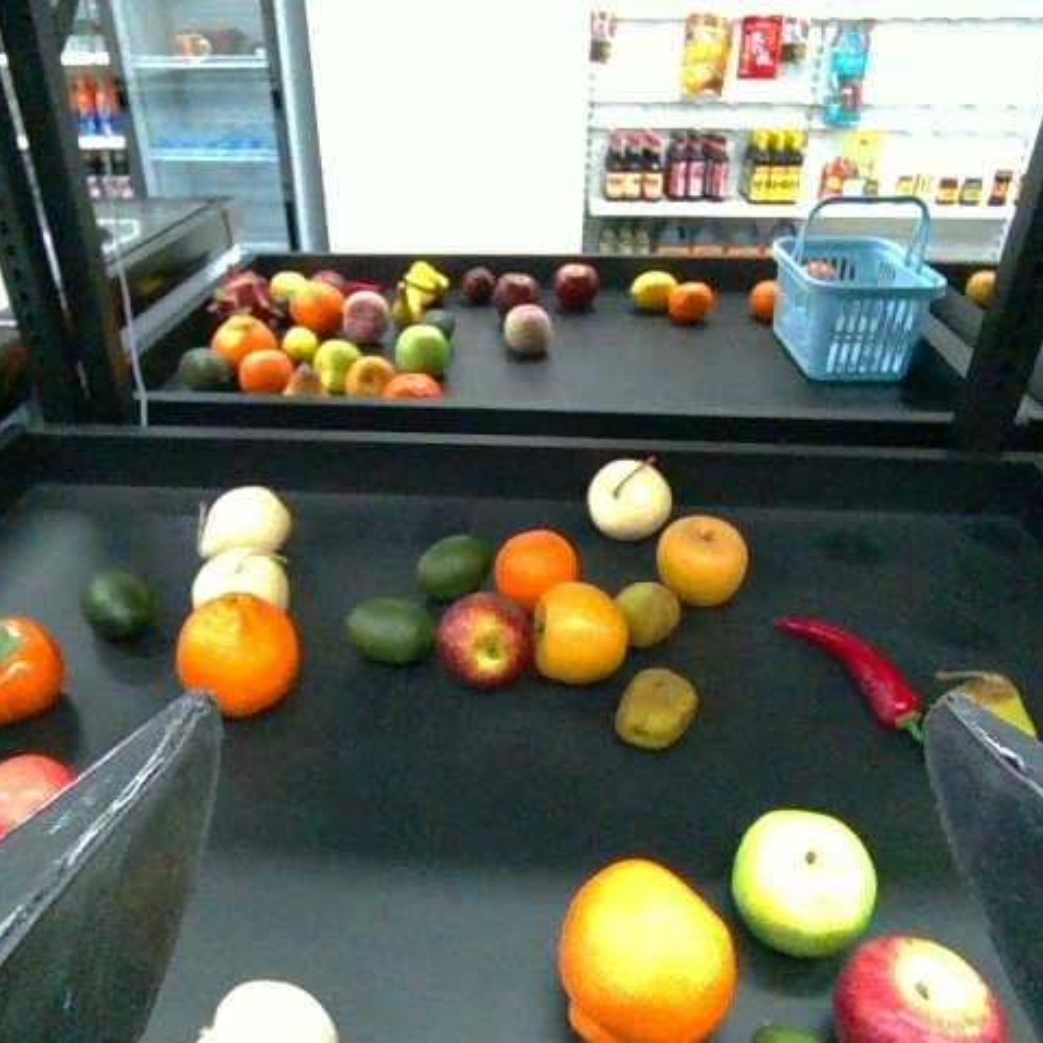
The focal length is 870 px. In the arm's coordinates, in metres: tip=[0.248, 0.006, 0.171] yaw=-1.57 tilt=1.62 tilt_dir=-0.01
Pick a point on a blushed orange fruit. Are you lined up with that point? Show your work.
Blushed orange fruit: at (644, 952)
Where the gripper would land if lowered straight down: below the picture
Offset right in the picture ≈ 0.061 m
Offset up in the picture ≈ 0.226 m
Picture right, in the arm's axes = (cos(yaw), sin(yaw)) = (cos(-1.57), sin(-1.57)) = (0.001, -1.000)
Picture up, in the arm's axes = (-sin(yaw), cos(yaw)) = (1.000, 0.001)
Move = offset right × picture right + offset up × picture up = 0.061 × (0.001, -1.000) + 0.226 × (1.000, 0.001) = (0.226, -0.061) m
Target = tip + move = (0.248, 0.006) + (0.226, -0.061) = (0.474, -0.055) m
Distance to move = √(0.226² + (-0.061)²) = 0.234 m
Lined up (within 0.02 m)? 0.234 ≥ 0.02, so no
